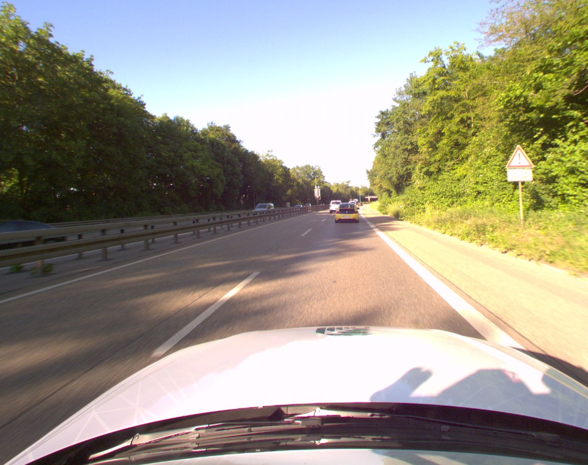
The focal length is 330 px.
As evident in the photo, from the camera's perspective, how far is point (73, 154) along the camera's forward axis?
25479mm

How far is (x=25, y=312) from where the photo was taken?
5.43 m

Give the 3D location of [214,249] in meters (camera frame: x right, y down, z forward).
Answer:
(-2.51, 0.51, 11.37)

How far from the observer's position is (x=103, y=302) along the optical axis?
5.73 meters

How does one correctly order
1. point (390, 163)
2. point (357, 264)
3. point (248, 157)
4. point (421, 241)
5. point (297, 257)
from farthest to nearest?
point (248, 157)
point (390, 163)
point (421, 241)
point (297, 257)
point (357, 264)

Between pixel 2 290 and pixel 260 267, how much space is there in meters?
4.62

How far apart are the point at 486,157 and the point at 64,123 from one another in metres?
26.8

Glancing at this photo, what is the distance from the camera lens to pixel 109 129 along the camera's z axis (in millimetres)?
35777

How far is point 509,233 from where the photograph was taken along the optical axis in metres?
9.30

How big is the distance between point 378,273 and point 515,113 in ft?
33.4

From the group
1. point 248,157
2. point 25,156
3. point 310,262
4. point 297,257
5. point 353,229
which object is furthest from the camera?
point 248,157

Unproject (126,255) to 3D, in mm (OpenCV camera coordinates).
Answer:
(-5086, 646, 11228)

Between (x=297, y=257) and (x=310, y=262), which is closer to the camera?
(x=310, y=262)

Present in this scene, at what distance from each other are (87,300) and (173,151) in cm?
4094

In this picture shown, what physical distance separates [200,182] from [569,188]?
42393 mm

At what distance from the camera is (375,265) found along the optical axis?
780 cm

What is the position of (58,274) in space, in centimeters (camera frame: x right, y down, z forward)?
(-521, 88, 840)

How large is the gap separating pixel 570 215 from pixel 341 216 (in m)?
14.4

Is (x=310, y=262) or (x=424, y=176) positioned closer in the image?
(x=310, y=262)

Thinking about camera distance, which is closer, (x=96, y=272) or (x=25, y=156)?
(x=96, y=272)

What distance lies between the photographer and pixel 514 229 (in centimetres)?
935

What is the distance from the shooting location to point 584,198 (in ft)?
32.5

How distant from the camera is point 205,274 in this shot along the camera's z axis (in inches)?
296
